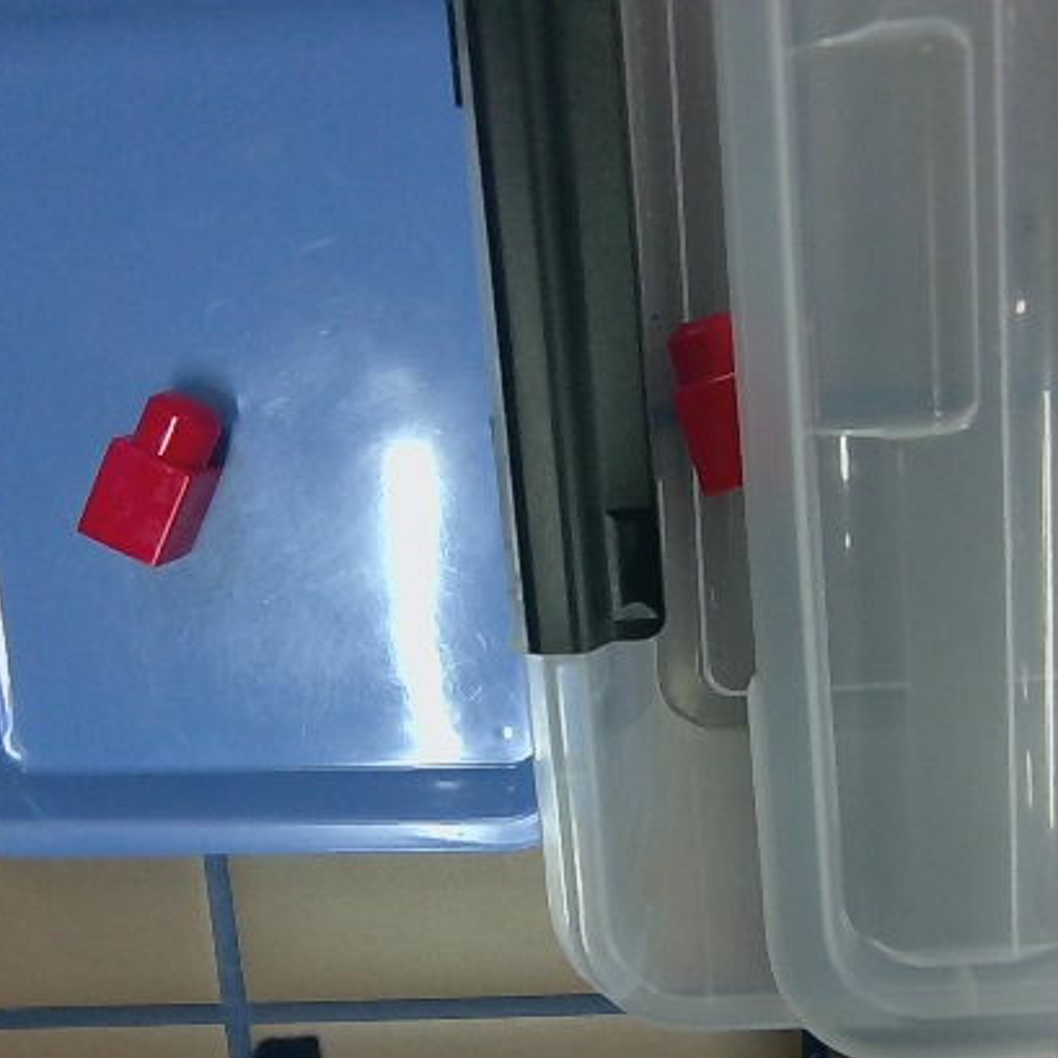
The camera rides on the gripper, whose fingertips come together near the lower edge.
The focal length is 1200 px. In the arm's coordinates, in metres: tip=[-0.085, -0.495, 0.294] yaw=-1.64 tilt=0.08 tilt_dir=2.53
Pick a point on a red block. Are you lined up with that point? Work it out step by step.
Red block: at (156, 479)
Where the gripper would land: (663, 634)
Gap right in the image ≈ -0.176 m
Gap up in the image ≈ 0.063 m
Image right, in the arm's axes = (cos(yaw), sin(yaw)) = (cos(-1.64), sin(-1.64)) = (-0.069, -0.998)
Image up, in the arm's axes = (-sin(yaw), cos(yaw)) = (0.998, -0.069)
Move = gap right · image right + gap up · image up = -0.176 · (-0.069, -0.998) + 0.063 · (0.998, -0.069) = (0.075, 0.171) m
New position = tip + move = (-0.085, -0.495) + (0.075, 0.171) = (-0.010, -0.324) m
Length of the move = √(0.075² + 0.171²) = 0.187 m
Lined up (within 0.02 m)? 0.187 ≥ 0.02, so no
